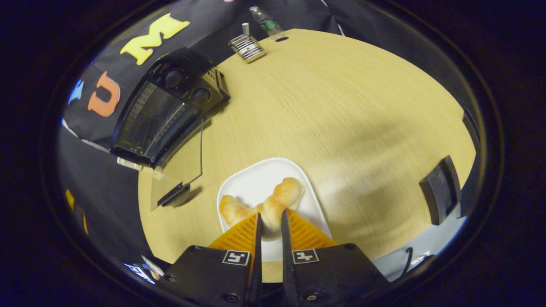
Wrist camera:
Question: How far is point (373, 153) from me, looking through this camera? (in meters)
Answer: 0.134 m

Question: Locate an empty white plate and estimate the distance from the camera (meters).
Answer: I can't answer that: there isn't an empty white plate in the photo.

Question: Distance between point (255, 61) and the golden croissant at (269, 205) please
(in meters)
Answer: 0.413 m

Question: How far is point (307, 57) from where the picture was taken? (in meters)
Answer: 0.243 m

Question: Find the white plate and give the pixel.
Answer: (251, 184)

